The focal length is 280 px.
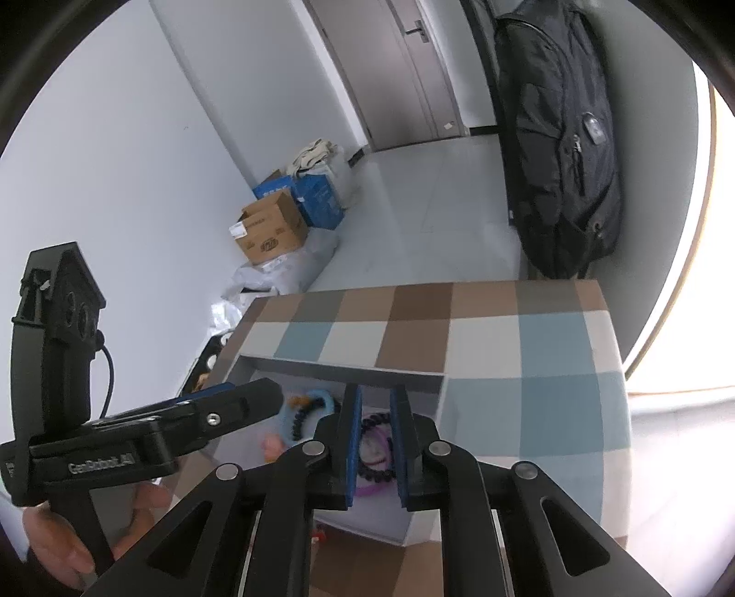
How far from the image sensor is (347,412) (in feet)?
0.318

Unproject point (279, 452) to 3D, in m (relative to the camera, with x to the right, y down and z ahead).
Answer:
(-0.077, 0.108, 0.204)

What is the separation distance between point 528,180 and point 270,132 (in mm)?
1511

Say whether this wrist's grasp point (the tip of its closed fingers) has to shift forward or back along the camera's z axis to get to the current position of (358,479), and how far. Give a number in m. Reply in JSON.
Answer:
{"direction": "forward", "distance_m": 0.054}

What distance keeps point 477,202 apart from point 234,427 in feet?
4.295

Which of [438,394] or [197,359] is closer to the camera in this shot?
[438,394]

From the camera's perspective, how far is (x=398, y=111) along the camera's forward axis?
1870 millimetres

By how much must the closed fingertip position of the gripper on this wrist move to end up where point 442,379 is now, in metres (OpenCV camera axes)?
(0.038, -0.002, 0.027)

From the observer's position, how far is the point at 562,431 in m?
0.154

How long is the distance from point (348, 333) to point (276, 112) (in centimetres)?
167.5

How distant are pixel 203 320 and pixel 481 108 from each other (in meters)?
2.341

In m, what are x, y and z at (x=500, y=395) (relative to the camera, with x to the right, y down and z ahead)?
(0.093, 0.057, 0.192)

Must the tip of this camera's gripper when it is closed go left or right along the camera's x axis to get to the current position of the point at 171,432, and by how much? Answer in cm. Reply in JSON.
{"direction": "left", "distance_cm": 6.8}

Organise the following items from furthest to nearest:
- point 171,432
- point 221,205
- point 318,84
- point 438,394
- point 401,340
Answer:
point 318,84 > point 221,205 > point 401,340 > point 438,394 > point 171,432

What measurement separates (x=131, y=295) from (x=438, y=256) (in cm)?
112.5

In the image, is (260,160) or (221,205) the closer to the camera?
(221,205)

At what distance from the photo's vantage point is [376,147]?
220.4 centimetres

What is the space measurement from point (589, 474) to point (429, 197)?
4.591ft

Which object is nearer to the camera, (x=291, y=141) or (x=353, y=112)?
(x=291, y=141)

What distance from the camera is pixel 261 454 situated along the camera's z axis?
21.8cm

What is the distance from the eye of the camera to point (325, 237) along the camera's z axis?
119.6 centimetres

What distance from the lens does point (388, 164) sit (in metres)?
1.871

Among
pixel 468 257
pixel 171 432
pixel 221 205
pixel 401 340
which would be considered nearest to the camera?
pixel 171 432

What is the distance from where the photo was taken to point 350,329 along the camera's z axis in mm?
296

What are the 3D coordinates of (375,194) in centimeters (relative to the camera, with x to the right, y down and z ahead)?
(0.3, -73.4, 155.3)

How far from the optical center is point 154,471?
0.202ft

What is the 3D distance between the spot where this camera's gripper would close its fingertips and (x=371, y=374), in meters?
0.051
